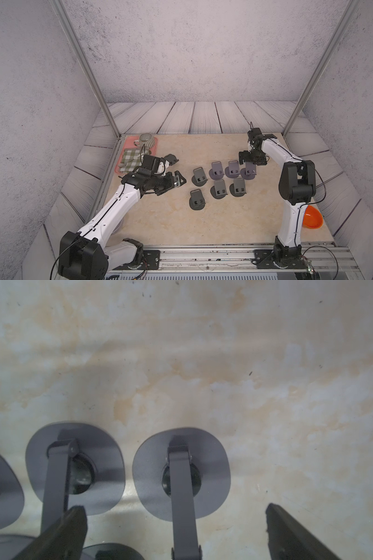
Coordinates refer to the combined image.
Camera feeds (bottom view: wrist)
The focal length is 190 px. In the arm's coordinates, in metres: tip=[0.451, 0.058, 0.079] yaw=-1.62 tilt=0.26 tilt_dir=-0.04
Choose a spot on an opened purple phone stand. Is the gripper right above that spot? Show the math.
Opened purple phone stand: pixel (211, 470)
Where the gripper would land: (178, 462)
Gap right in the picture ≈ 0.029 m
Gap up in the picture ≈ -0.017 m
Picture right, in the arm's axes = (cos(yaw), sin(yaw)) = (cos(-1.62), sin(-1.62)) = (-0.049, -0.999)
Picture up, in the arm's axes = (-sin(yaw), cos(yaw)) = (0.999, -0.049)
Move = gap right × picture right + gap up × picture up = 0.029 × (-0.049, -0.999) + (-0.017) × (0.999, -0.049) = (-0.018, -0.028) m
Goal = tip + move = (0.451, 0.058) + (-0.018, -0.028) = (0.433, 0.030) m
Length of the move = √((-0.018)² + (-0.028)²) = 0.033 m
Lined up (within 0.02 m)? 0.033 ≥ 0.02, so no
